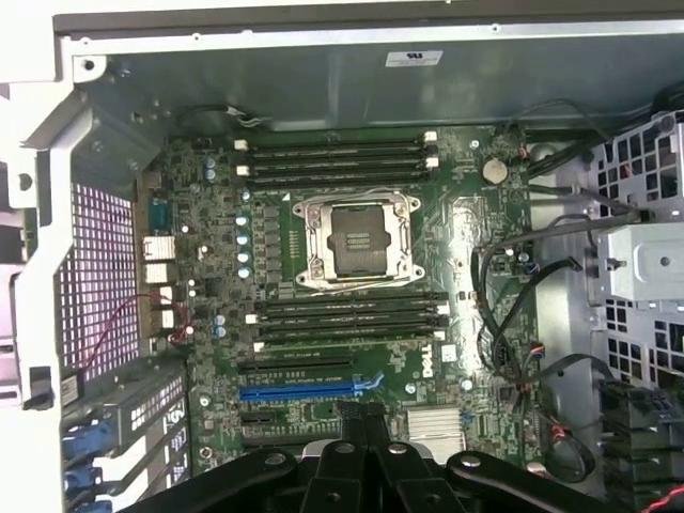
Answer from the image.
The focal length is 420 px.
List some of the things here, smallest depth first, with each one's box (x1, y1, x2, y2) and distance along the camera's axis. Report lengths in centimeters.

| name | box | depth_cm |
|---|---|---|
| black memory slot | [237, 355, 354, 374] | 33.4 |
| blue expansion slot | [239, 372, 384, 402] | 33.7 |
| black expansion slot | [239, 410, 277, 425] | 33.8 |
| green motherboard | [150, 127, 539, 473] | 34.1 |
| black memory slot | [243, 432, 340, 449] | 34.2 |
| black memory slot | [255, 289, 449, 311] | 34.3 |
| black memory slot | [247, 170, 433, 190] | 34.4 |
| silver CPU socket | [293, 191, 424, 291] | 34.4 |
| black cable | [492, 258, 581, 375] | 34.4 |

